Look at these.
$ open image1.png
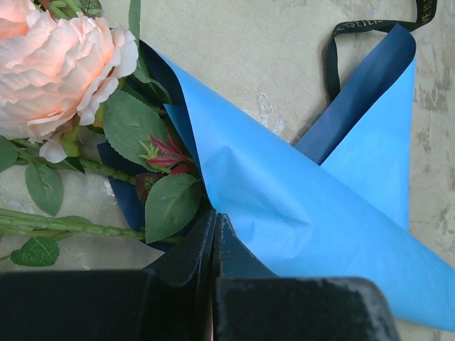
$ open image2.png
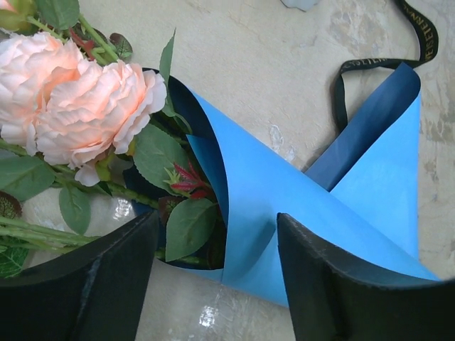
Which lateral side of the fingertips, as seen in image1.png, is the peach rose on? Left
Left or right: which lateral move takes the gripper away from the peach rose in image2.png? Right
